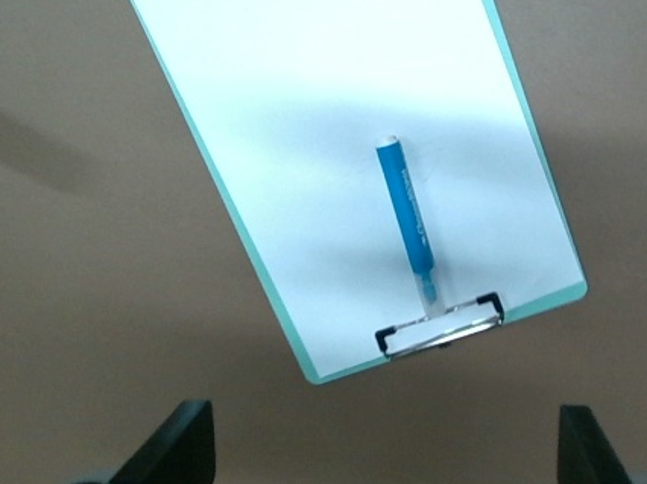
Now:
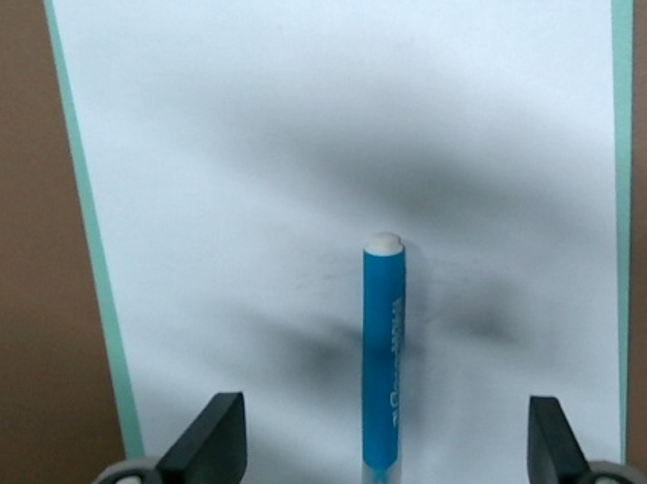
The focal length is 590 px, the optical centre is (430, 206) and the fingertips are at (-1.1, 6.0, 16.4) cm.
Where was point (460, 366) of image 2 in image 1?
[456, 203]
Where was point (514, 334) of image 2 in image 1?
[480, 173]
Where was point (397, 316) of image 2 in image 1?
[406, 179]
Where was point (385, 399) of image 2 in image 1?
[414, 230]
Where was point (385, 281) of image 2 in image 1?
[392, 159]
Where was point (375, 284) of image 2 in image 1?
[388, 163]
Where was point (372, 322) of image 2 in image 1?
[393, 185]
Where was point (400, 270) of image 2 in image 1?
[399, 153]
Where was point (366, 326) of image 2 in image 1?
[390, 189]
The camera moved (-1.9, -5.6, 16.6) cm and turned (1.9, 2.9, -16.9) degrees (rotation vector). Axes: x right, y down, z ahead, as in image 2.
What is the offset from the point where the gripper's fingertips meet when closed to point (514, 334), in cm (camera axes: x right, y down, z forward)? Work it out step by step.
Same point in image 1: (480, 173)
Lens distortion: small
Corrected for the turn = (480, 173) rotated by (-1.9, -2.9, 16.9) degrees = (455, 204)
Disparity in y = 204 - 334 = -130 px
Pixels from centre = 204 - 206 = -2 px
Depth = (focal length * move down - pixels from centre * move ahead) / disparity = (590 * (-5.6) - (-2) * 16.6) / (-130) = (-3304 - (-33.2)) / (-130) = -3270.8 / (-130) = 25.2 cm
Right of the camera = (x - centre x) * depth / focal length = (514 - 430) * 25.2 / 590 = 3.6 cm
Down from the camera = (y - centre y) * depth / focal length = (334 - 206) * 25.2 / 590 = 5.5 cm
From the fingertips = (right, down, depth) - fingertips = (3.6, 5.5, 25.2) - (-1.1, 6.0, 16.4) = (4.7, -0.5, 8.8) cm
Is that point where the fingertips would close? no
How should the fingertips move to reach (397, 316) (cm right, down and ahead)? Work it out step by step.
Same point in image 1: (406, 179)
Lens distortion: small
Corrected for the turn = (406, 179) rotated by (-1.9, -2.9, 16.9) degrees = (383, 188)
Disparity in y = 188 - 316 = -128 px
Pixels from centre = 188 - 206 = -18 px
Depth = (focal length * move down - pixels from centre * move ahead) / disparity = (590 * (-5.6) - (-18) * 16.6) / (-128) = (-3304 - (-298.8)) / (-128) = -3005.2 / (-128) = 23.5 cm
Right of the camera = (x - centre x) * depth / focal length = (397 - 430) * 23.5 / 590 = -1.3 cm
Down from the camera = (y - centre y) * depth / focal length = (316 - 206) * 23.5 / 590 = 4.4 cm
From the fingertips = (right, down, depth) - fingertips = (-1.3, 4.4, 23.5) - (-1.1, 6.0, 16.4) = (-0.2, -1.6, 7.1) cm
Is that point where the fingertips would close? no
